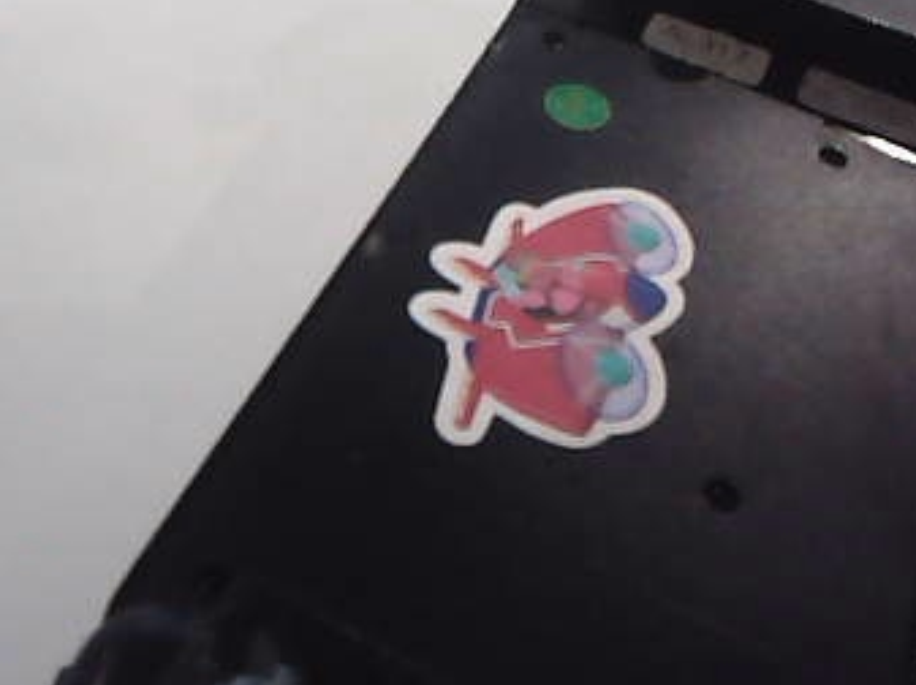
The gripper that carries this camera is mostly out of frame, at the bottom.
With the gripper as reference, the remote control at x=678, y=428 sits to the right.
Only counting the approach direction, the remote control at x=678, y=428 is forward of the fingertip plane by 6 centimetres.
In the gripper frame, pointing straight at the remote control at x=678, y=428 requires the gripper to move down.
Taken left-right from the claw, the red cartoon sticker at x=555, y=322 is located 4 centimetres to the right.
